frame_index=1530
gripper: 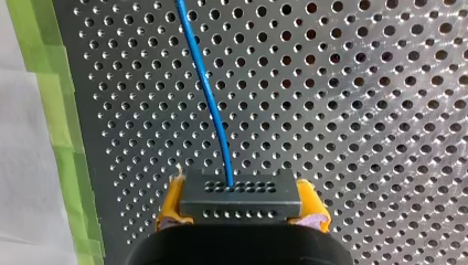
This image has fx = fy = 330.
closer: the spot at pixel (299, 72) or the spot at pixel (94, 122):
The spot at pixel (299, 72)
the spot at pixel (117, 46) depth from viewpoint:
0.314 m
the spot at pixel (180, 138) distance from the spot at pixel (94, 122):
0.095 m
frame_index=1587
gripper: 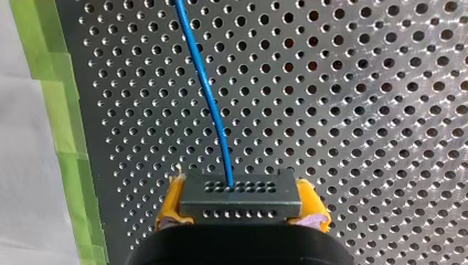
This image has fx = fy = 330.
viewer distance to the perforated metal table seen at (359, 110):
0.298 m
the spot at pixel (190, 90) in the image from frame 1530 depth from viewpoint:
0.316 m
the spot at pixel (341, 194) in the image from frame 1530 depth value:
0.331 m
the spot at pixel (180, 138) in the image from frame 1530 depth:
0.338 m
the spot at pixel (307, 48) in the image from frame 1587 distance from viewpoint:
0.282 m
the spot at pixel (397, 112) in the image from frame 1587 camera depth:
0.287 m
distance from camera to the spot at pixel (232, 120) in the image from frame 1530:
0.319 m
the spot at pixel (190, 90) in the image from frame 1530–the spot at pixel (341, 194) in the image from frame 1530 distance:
0.180 m
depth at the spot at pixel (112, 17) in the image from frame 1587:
0.305 m
